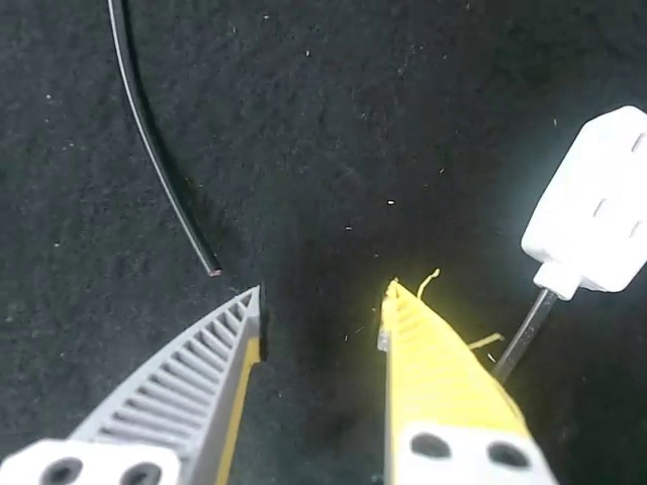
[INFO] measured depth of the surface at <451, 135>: 148 mm
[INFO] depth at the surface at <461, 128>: 148 mm
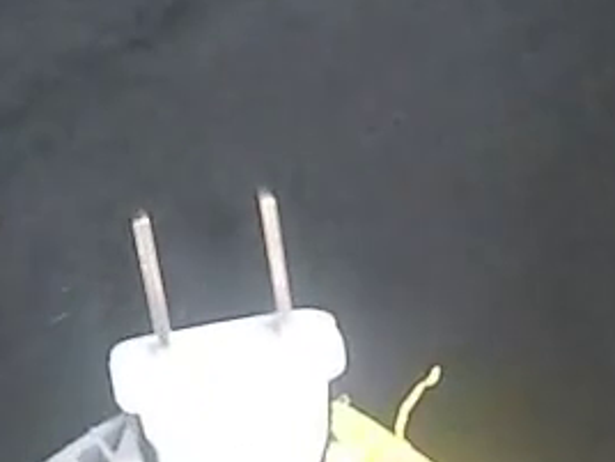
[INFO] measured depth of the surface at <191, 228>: 121 mm
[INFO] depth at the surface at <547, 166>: 127 mm
